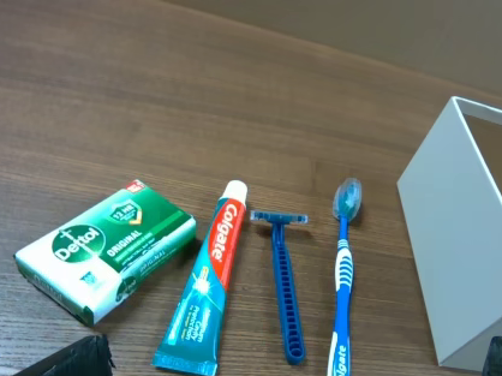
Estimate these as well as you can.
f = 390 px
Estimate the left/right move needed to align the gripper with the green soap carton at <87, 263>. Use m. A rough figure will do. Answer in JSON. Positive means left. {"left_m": 0.12}
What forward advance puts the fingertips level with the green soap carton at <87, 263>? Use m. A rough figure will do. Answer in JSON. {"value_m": 0.11}
